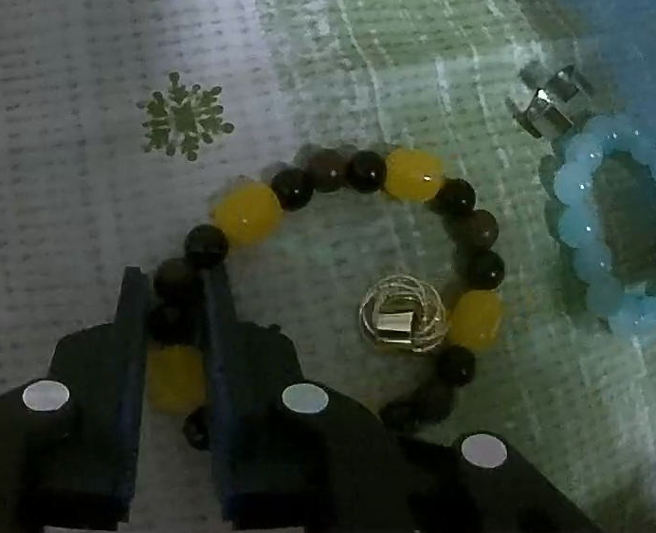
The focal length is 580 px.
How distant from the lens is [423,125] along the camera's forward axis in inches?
5.77

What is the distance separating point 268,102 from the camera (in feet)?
0.446

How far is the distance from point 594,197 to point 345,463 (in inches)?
4.77

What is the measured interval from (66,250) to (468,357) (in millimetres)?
95

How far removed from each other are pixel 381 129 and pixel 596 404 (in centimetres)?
9.7

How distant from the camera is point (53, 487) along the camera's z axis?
0.215 ft

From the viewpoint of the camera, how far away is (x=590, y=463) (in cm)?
14.5

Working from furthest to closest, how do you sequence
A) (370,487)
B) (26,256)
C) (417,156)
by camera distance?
(417,156) > (26,256) > (370,487)

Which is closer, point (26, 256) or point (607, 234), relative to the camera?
point (26, 256)

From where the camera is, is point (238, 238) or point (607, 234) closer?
point (238, 238)

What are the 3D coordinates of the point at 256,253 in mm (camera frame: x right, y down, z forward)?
(-16, -3, 129)

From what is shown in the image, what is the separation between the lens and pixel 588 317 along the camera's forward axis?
15.2cm

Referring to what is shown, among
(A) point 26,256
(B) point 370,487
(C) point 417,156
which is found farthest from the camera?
(C) point 417,156

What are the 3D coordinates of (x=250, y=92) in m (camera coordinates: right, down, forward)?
(-0.018, -0.042, 0.135)

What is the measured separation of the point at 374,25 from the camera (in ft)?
0.487

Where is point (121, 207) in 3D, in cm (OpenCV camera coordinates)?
(-4.5, -1.3, 12.3)

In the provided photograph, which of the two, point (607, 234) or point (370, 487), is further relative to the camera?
point (607, 234)

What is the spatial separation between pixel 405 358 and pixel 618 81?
0.117 m

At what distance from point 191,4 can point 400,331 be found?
9.6 cm

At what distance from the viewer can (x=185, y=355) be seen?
120 millimetres

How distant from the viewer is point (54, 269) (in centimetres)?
11.6

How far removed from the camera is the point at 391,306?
135 mm

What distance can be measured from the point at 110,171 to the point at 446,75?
0.092 m
